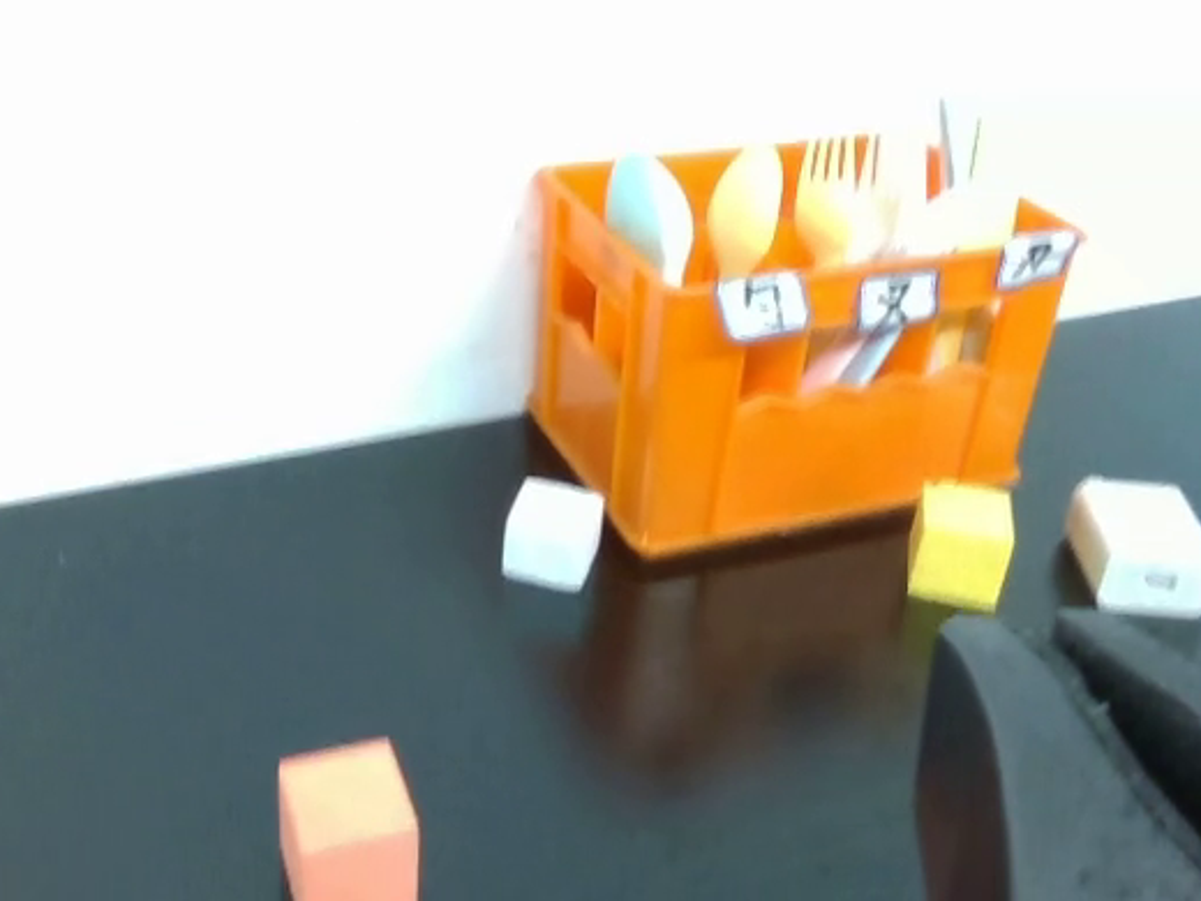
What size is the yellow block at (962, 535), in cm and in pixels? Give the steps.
Real size ≈ 5.1 cm
Endpoints: (953, 604), (970, 485)
Apparent size = √((970 − 953)² + (604 − 485)²) = 120 px
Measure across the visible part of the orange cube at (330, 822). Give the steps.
Real size ≈ 4.2 cm
Endpoints: (279, 824), (416, 819)
Apparent size = √((416 − 279)² + (824 − 819)²) = 137 px
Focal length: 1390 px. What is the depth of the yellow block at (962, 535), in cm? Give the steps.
Distance = focal length × real size ÷ apparent size = 1390 × 5.1 ÷ 120 = 59.1 cm
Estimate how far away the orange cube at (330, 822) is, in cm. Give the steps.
Distance = focal length × real size ÷ apparent size = 1390 × 4.2 ÷ 137 = 42.6 cm
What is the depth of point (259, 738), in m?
0.508
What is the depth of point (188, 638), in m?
0.554
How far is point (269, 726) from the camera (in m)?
0.513
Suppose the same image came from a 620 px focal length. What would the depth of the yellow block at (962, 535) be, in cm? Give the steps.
Distance = focal length × real size ÷ apparent size = 620 × 5.1 ÷ 120 = 26.4 cm
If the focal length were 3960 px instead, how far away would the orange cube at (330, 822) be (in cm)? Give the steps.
Distance = focal length × real size ÷ apparent size = 3960 × 4.2 ÷ 137 = 121.4 cm
